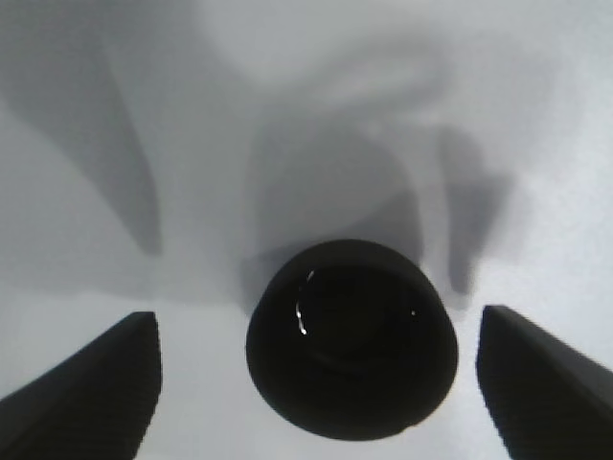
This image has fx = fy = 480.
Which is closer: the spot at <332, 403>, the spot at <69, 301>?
The spot at <332, 403>.

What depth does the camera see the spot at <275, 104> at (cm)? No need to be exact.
13cm.

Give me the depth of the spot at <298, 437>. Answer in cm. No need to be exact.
17cm.

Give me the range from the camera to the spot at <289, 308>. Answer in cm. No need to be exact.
14cm.

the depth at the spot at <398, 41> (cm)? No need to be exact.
12cm.

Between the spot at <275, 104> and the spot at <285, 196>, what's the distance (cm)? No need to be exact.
3cm.

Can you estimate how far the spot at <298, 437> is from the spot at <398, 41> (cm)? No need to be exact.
13cm.

